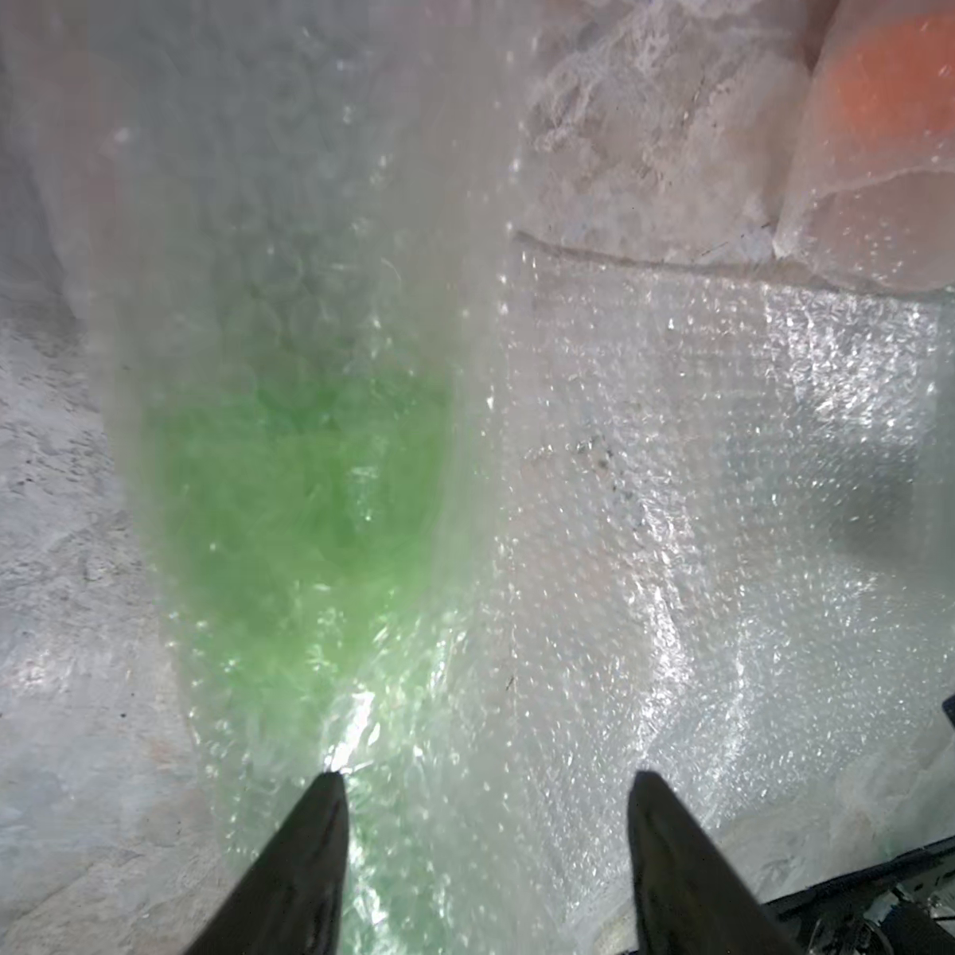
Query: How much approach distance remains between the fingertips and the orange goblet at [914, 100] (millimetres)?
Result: About 158 mm
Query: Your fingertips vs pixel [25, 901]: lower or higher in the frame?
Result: Higher
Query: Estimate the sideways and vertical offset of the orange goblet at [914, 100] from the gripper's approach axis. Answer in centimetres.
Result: 14.8 cm to the right, 11.6 cm up
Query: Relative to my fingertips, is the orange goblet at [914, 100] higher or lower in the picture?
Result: Higher
